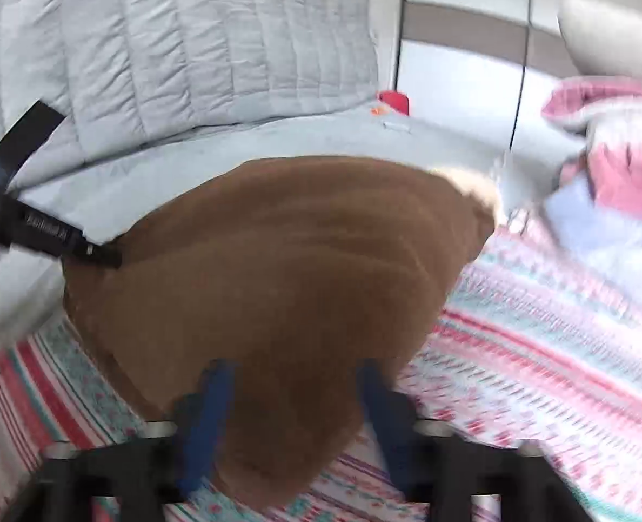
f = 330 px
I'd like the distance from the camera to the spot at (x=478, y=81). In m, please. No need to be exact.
1.65

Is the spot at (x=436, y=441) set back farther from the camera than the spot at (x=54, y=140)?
no

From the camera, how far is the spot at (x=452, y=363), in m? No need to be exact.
0.27

